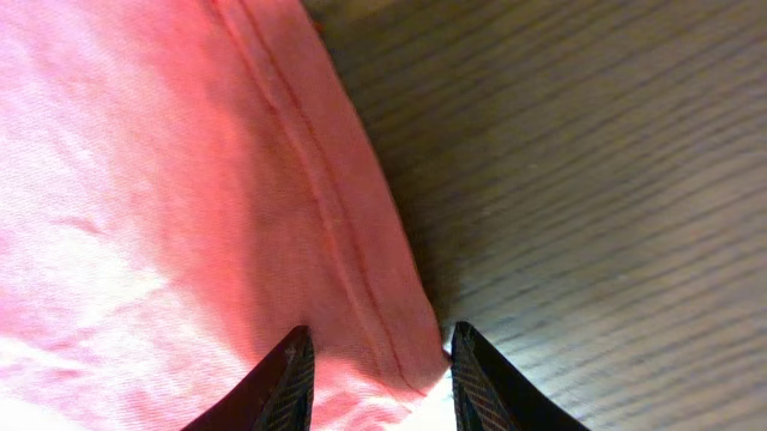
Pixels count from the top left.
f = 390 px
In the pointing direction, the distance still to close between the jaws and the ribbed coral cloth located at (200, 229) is 2.0 cm.
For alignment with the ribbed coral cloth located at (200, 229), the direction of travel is left.
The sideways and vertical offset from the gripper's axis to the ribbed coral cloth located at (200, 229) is 4.8 cm left and 2.4 cm up.
